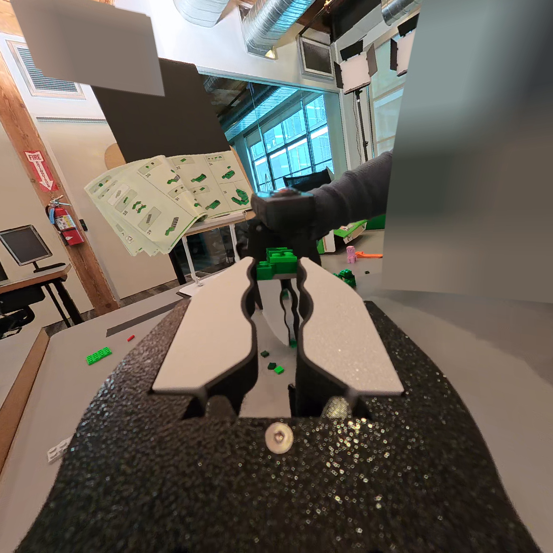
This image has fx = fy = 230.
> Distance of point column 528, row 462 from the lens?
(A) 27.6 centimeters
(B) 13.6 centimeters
(B) 13.6 centimeters
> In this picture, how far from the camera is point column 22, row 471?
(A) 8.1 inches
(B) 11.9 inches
(A) 8.1 inches
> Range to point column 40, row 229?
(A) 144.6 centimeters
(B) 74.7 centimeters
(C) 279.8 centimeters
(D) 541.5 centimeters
(C) 279.8 centimeters
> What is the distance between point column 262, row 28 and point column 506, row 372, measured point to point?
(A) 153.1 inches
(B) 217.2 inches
(A) 153.1 inches
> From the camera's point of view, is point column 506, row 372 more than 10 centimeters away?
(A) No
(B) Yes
(B) Yes
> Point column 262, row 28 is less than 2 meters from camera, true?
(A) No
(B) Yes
(A) No
